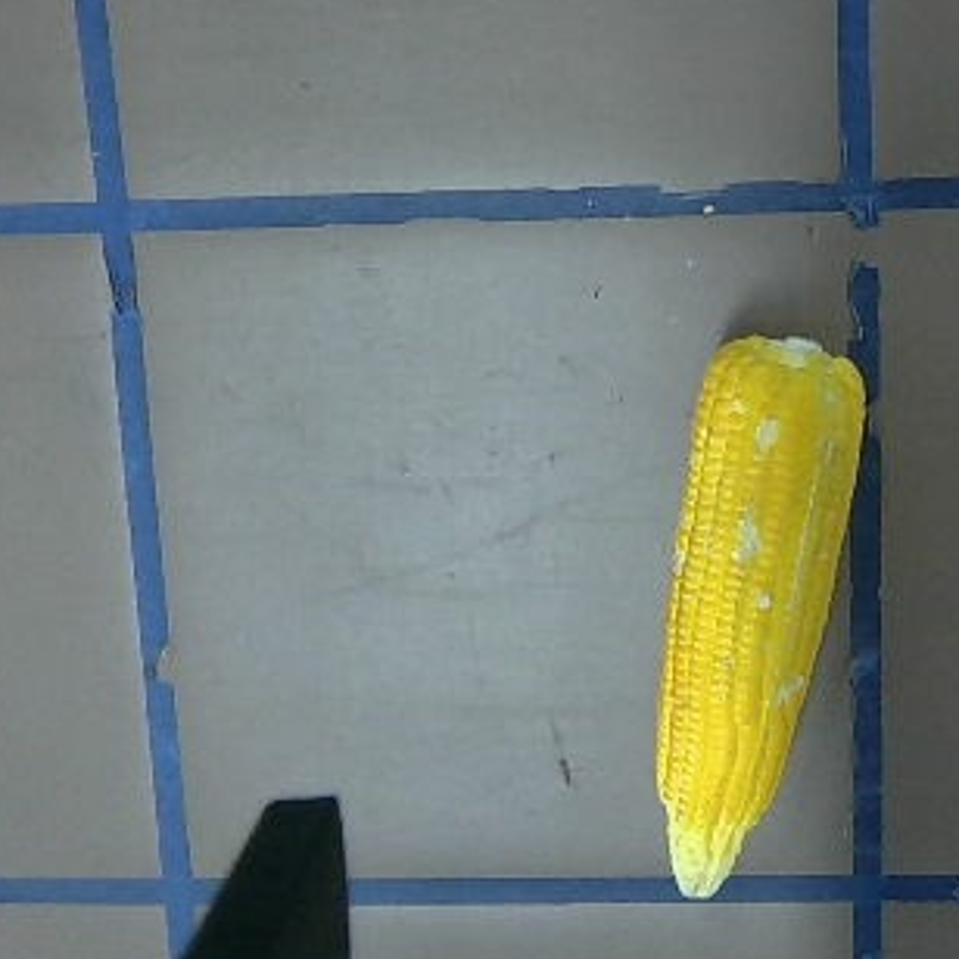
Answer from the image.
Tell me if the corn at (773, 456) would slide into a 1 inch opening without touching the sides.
No
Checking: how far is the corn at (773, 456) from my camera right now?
42.7 centimetres
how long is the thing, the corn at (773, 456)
18.3 centimetres
